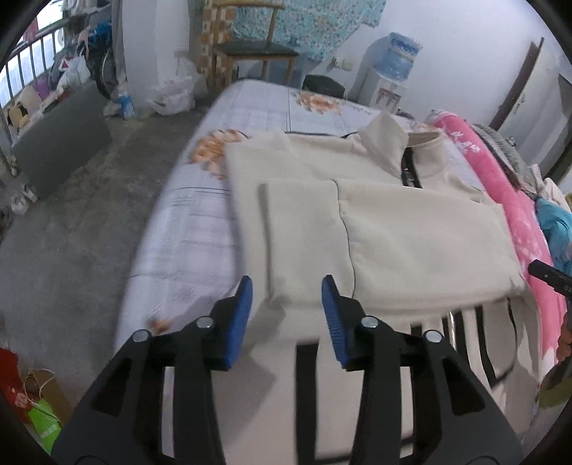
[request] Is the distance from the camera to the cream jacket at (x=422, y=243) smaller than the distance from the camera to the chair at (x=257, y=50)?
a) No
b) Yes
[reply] b)
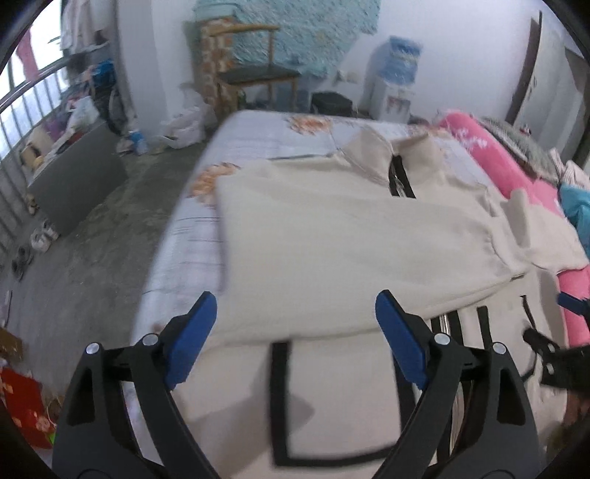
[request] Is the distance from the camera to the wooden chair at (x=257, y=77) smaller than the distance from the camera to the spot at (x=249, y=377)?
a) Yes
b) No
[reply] b)
